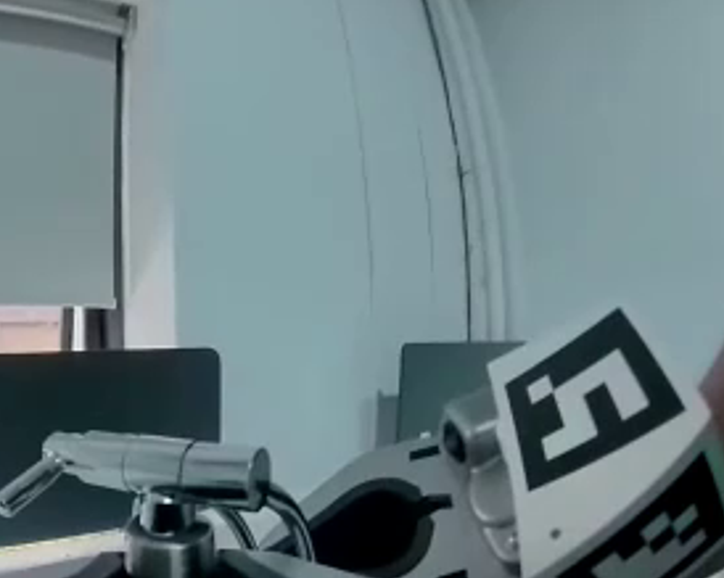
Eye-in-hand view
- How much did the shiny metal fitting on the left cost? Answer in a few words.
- The photo can't show that.
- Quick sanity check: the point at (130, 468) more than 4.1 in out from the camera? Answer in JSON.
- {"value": false}
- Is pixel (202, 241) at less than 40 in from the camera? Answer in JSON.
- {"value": true}
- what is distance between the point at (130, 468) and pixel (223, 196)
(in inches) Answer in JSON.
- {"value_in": 27.3}
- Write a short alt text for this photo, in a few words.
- Chrome fitting and black-and-white marker indoors
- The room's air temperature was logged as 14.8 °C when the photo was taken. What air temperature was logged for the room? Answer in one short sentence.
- The logged air temperature was 14.8 °C.
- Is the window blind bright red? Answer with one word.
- No
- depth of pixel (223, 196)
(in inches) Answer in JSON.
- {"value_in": 27.7}
